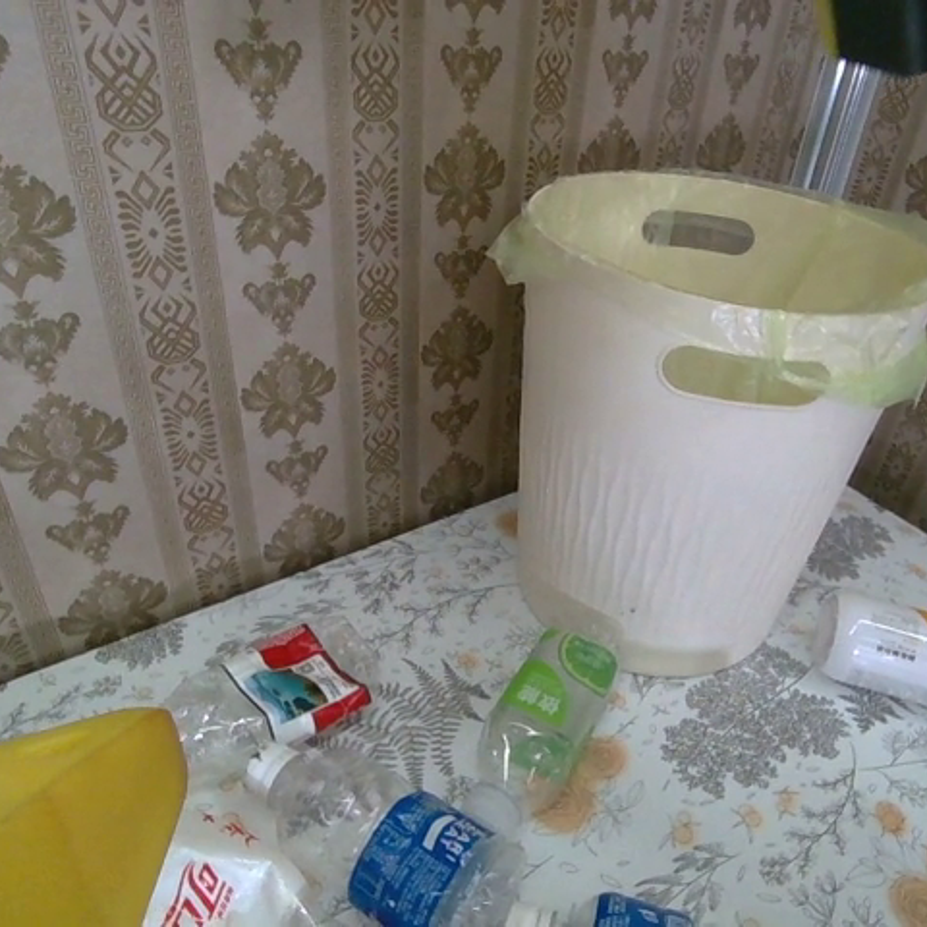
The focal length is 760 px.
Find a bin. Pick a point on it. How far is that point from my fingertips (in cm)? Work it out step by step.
Where the fingertips would meet: at (556, 740), depth ≈ 9.4 cm
Bin: at (690, 485), depth ≈ 45.0 cm
Forward = object depth - fingertip depth = 45.0 - 9.4 = 35.6 cm
Right of the fingertips ≈ 8.7 cm
Down from the fingertips ≈ -2.2 cm
Straight-line distance = √(forward² + right² + down²) = √(35.6² + 8.7² + (-2.2)²) = 36.7 cm
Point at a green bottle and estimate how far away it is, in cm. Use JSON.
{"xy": [551, 700], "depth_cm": 45.9}
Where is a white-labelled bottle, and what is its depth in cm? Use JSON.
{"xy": [922, 651], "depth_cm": 52.3}
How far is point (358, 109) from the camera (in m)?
0.460
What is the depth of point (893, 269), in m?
0.474
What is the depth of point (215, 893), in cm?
36.2
